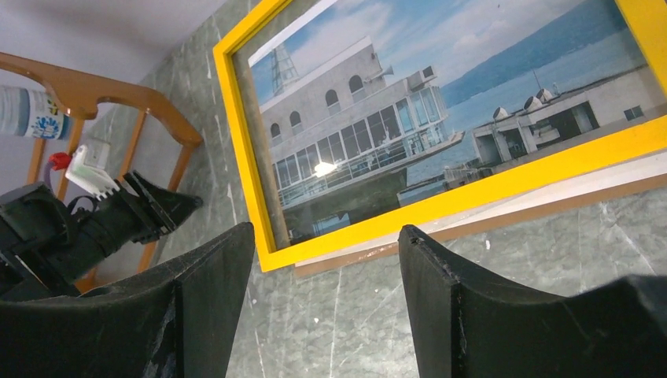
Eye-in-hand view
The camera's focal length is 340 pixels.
The distance between the lens and pixel [101, 168] is 43.8 centimetres.
The distance between the lens and pixel [95, 236] is 41.8 centimetres.
The distance between the lens and pixel [410, 250] is 12.4 centimetres.
The distance between the lens and pixel [257, 199] is 45.1 centimetres.
The distance between the lens and pixel [425, 198] is 33.8 centimetres.
The distance between the lens and pixel [426, 194] is 33.7 centimetres.
Pixel [566, 238] is at a depth of 27.4 centimetres.
